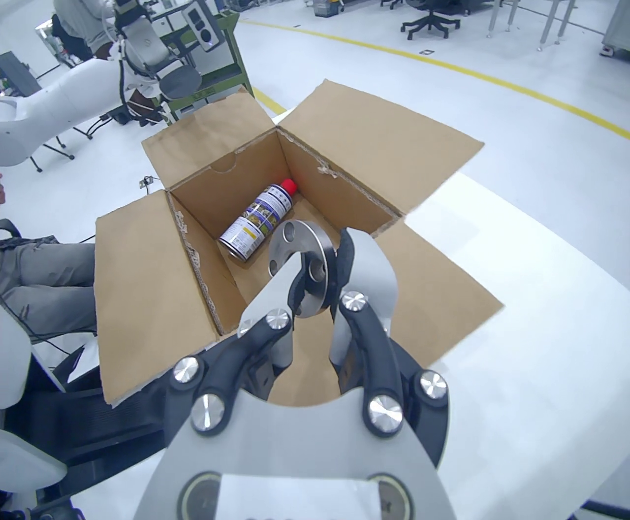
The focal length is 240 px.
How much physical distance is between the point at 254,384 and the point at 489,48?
354.9 cm

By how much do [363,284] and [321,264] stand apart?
0.033m

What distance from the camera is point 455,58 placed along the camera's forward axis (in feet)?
6.927

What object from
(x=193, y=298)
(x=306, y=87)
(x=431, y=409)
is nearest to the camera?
(x=431, y=409)

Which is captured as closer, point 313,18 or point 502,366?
point 502,366

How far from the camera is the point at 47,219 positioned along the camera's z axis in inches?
74.62

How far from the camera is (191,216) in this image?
17.58 inches

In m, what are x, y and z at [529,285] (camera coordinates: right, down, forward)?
(0.345, 0.045, 0.328)

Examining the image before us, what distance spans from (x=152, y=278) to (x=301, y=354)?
0.210 meters

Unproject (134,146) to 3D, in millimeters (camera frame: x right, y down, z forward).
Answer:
(-1678, -1109, 2304)

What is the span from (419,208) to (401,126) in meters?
0.193

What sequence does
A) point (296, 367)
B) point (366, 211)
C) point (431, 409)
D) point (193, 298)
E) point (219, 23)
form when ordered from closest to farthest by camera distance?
point (431, 409) < point (296, 367) < point (193, 298) < point (366, 211) < point (219, 23)

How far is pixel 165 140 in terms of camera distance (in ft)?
1.417

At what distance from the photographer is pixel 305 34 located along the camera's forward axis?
3.466 m

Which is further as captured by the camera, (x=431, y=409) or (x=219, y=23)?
(x=219, y=23)

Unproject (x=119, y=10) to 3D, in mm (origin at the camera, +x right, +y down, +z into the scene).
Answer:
(-242, -331, 278)

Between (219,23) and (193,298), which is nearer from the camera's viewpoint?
(193,298)

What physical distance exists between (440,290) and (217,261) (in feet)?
1.151

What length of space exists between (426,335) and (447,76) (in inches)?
107.87

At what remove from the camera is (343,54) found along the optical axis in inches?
105.48

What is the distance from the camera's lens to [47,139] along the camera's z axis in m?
0.449

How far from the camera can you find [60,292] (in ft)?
2.370

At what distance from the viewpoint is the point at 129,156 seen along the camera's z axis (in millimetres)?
2198
